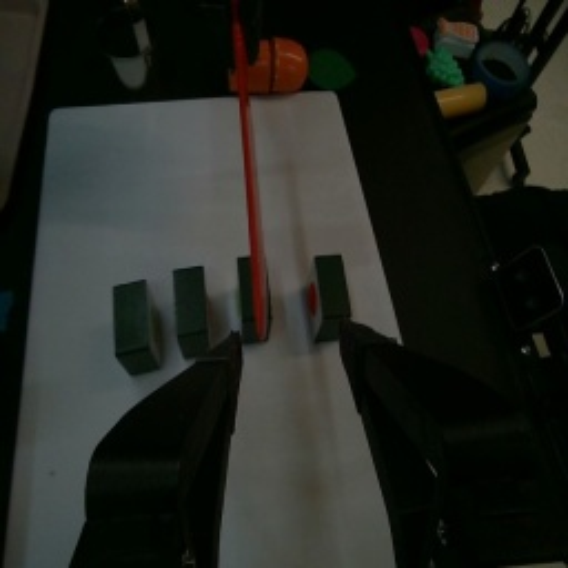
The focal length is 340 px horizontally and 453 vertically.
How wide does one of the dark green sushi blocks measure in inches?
About 0.7 in, judging by the image.
